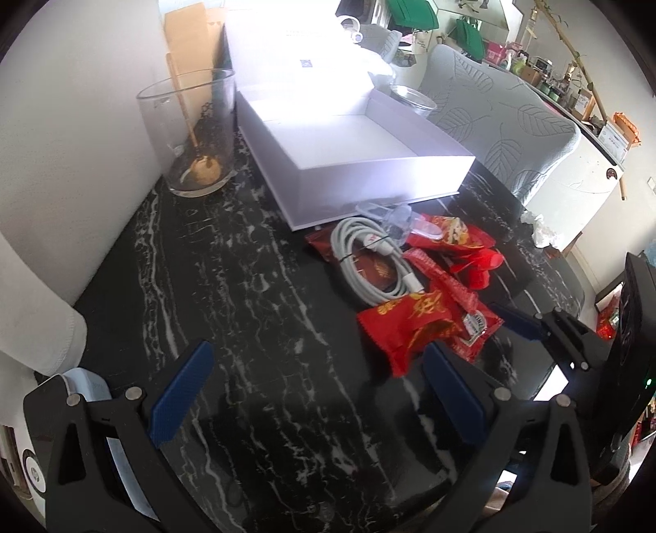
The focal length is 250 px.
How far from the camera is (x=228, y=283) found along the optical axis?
17.1 cm

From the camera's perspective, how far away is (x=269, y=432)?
11.8 cm

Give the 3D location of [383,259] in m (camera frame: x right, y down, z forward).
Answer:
(0.050, -0.003, 0.191)

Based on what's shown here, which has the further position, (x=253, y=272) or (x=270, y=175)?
(x=270, y=175)

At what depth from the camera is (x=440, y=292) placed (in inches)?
6.16

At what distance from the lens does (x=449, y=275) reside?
0.641ft

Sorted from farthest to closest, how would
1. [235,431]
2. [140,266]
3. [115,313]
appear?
[140,266] → [115,313] → [235,431]

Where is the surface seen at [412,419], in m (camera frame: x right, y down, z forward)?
(0.059, 0.099, 0.130)

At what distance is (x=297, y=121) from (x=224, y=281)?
0.28m

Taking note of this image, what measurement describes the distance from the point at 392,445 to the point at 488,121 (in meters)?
0.64

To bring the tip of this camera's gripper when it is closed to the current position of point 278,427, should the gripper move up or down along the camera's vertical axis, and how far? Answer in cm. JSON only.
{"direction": "down", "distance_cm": 5.9}

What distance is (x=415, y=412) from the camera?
13.2 cm

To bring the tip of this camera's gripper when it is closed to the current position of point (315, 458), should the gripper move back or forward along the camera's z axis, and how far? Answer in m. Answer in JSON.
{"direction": "back", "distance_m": 0.019}

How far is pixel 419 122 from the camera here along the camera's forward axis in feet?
0.95

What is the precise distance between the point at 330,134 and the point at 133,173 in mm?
253

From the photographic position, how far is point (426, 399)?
13.8 cm

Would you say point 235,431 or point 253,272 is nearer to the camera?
point 235,431

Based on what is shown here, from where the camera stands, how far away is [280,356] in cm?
14.7

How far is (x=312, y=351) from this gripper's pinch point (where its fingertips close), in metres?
0.03

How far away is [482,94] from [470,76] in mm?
62

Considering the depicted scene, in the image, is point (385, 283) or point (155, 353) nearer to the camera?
point (155, 353)

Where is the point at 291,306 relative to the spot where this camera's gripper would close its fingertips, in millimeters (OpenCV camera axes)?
(-19, -6, 37)

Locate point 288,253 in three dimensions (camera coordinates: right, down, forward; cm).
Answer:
(-2.4, -0.8, 19.3)

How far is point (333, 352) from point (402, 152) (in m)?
0.29

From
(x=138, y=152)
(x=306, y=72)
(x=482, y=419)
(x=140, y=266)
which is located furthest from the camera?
(x=306, y=72)

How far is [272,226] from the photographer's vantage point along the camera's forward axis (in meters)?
0.21

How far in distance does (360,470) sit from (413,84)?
2678mm
